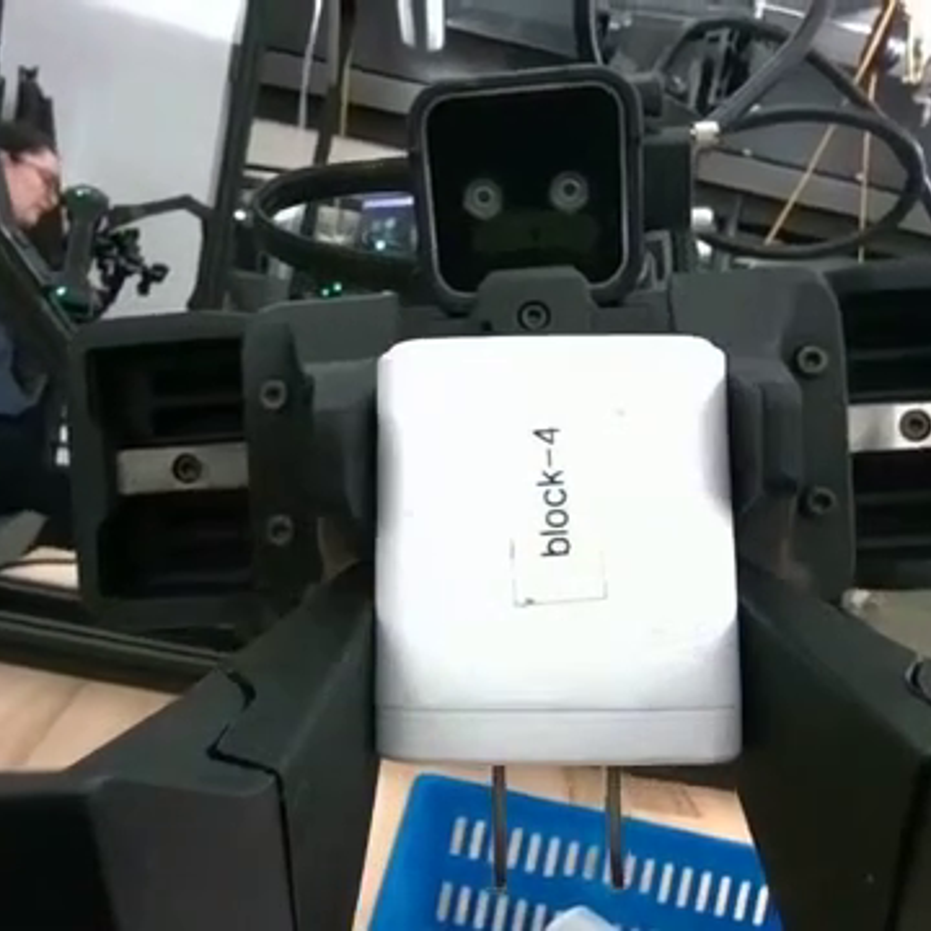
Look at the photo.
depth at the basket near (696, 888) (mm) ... 300
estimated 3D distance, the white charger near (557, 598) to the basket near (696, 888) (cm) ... 26.4
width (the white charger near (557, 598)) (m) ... 0.038
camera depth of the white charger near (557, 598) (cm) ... 8.8
